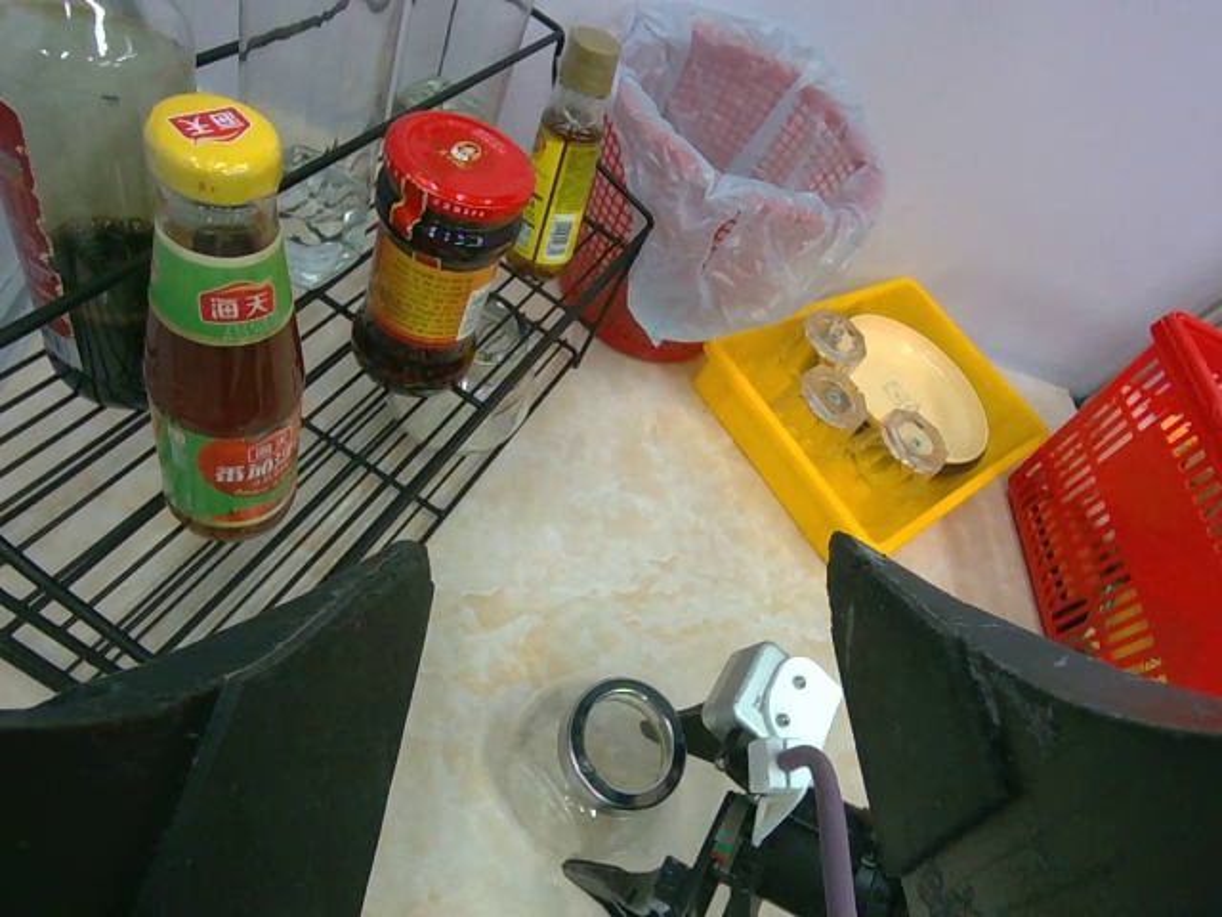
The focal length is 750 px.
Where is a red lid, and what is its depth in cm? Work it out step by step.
Position in the image: (472, 172)
Endpoints: (386, 141), (533, 190)
Size in pixels = √((533 - 386)² + (190 - 141)²) = 155 px
True size ≈ 6.4 cm
Distance = focal length × true size / size in pixels = 750 × 6.4 / 155 = 31.0 cm
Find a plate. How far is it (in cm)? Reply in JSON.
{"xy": [905, 371], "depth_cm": 84.8}
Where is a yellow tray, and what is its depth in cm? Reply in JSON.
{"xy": [825, 497], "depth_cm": 62.1}
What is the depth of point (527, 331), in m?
0.504
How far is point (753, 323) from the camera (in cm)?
56.3
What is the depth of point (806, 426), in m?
0.656
